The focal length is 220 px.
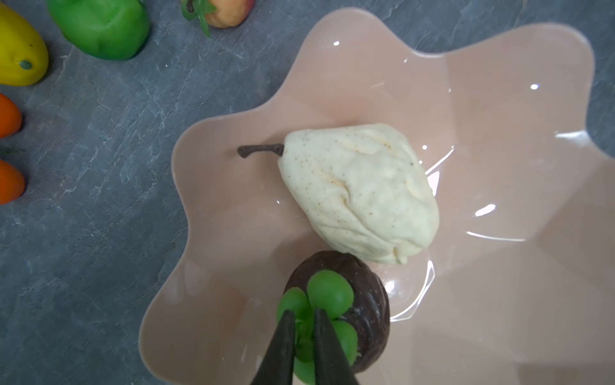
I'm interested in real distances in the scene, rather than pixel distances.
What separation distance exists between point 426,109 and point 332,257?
96 mm

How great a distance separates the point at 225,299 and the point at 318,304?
73 mm

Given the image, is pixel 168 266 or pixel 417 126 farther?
pixel 168 266

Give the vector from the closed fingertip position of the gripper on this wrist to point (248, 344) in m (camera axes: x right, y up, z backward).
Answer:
(-0.036, -0.038, -0.044)

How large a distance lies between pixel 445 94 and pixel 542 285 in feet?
0.38

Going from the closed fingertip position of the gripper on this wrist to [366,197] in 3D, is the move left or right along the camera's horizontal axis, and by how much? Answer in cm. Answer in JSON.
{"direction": "right", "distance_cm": 2.7}

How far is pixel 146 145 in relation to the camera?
7.39 inches

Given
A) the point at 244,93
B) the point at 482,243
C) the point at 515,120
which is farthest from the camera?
the point at 244,93

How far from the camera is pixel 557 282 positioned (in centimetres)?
11.7

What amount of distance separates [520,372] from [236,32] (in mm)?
295

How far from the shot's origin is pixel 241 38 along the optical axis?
0.18m

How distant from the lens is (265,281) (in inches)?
5.99

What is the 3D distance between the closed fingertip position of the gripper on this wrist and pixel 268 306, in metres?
0.07

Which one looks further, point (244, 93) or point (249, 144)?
point (244, 93)

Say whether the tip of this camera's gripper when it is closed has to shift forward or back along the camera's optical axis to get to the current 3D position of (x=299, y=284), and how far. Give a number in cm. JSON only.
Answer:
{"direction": "forward", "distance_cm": 1.8}

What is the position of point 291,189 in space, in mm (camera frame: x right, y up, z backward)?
(-7, 3, -107)

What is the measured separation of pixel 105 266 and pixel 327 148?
0.22 metres

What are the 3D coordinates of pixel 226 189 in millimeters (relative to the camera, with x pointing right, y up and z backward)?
(-49, 4, -133)

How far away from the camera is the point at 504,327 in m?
0.13

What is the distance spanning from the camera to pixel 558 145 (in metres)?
0.11

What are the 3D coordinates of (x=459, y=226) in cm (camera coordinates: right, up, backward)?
(10.2, -1.9, -14.2)

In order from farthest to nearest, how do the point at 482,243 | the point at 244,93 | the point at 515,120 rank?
the point at 244,93 > the point at 482,243 > the point at 515,120

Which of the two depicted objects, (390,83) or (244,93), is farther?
(244,93)

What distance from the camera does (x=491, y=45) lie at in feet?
0.32

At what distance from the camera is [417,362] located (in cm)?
14.0

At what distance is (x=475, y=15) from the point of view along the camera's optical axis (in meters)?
0.16

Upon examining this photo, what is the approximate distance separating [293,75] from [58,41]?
0.840 feet
